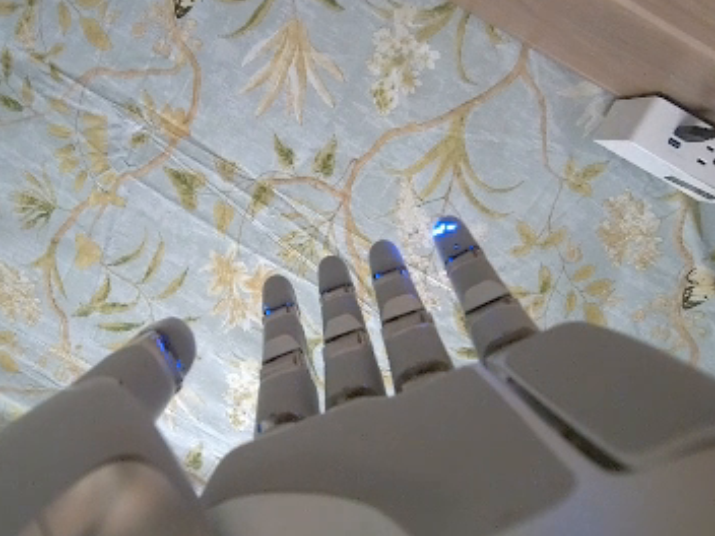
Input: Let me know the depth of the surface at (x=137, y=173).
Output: 53.8 cm.
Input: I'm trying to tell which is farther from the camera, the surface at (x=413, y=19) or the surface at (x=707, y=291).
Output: The surface at (x=707, y=291).
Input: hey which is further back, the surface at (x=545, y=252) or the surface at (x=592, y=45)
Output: The surface at (x=545, y=252).
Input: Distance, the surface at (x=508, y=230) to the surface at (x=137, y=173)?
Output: 45.8 cm.
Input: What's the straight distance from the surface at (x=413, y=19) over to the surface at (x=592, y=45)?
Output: 17.7 cm.
